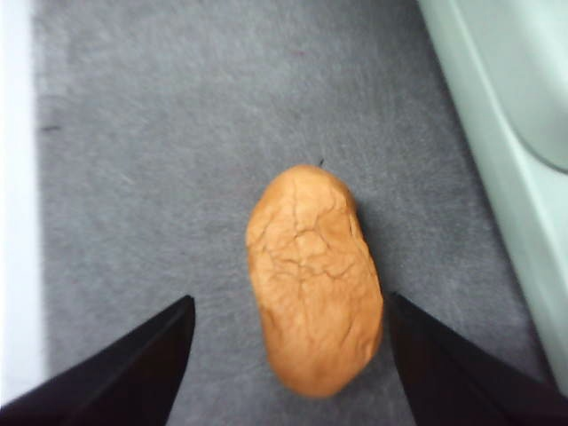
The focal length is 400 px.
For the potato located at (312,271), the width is 0.046 metres.
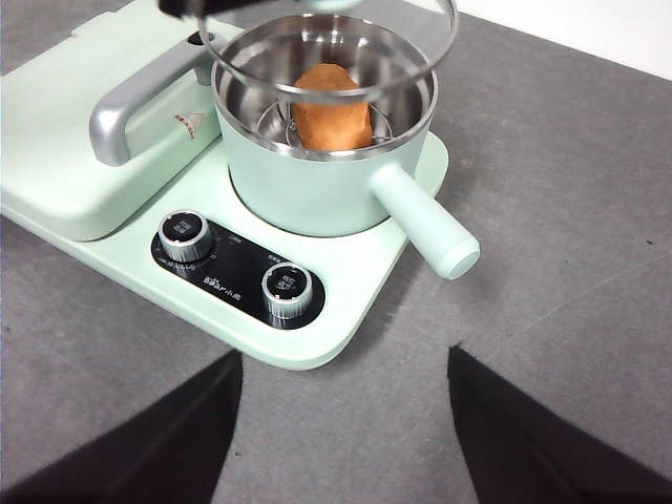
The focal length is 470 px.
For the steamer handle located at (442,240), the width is 0.028 metres.
